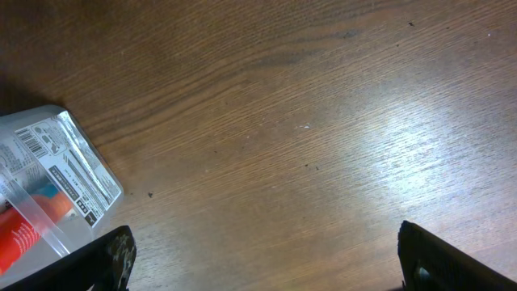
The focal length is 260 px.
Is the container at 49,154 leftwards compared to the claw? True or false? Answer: true
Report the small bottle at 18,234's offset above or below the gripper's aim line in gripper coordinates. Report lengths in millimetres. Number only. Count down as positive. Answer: 50
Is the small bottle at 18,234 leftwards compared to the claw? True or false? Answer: true
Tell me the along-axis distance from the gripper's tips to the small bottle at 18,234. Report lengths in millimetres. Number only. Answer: 54
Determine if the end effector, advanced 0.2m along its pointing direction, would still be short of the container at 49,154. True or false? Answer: false
